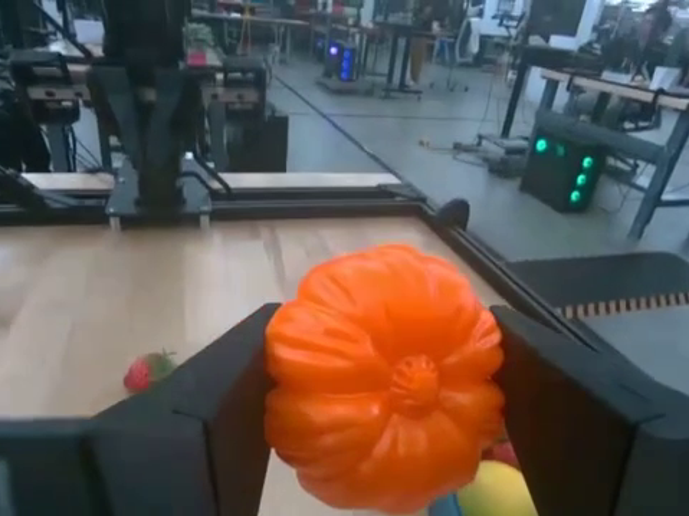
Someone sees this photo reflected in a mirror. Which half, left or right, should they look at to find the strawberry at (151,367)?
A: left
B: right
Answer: B
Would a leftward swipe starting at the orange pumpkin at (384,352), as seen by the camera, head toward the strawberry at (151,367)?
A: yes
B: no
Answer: A
